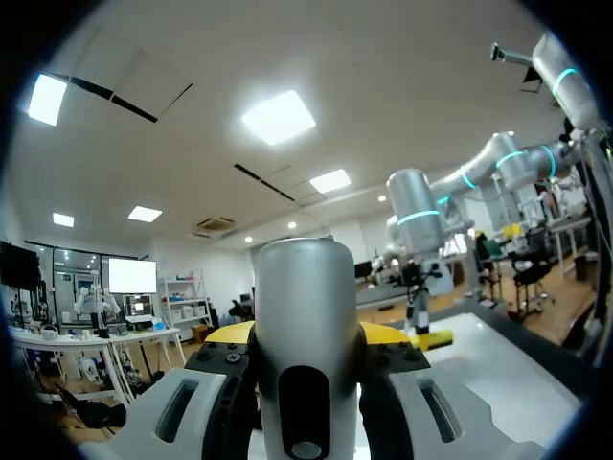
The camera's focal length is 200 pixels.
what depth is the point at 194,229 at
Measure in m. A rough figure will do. Approx. 4.14 m.
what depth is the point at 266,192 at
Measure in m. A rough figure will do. Approx. 3.41 m.
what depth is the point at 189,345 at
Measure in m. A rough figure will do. Approx. 3.23 m.
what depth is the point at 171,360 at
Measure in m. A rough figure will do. Approx. 2.29 m.
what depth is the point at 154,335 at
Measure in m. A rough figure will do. Approx. 1.20 m.
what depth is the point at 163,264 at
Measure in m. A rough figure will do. Approx. 3.86 m.
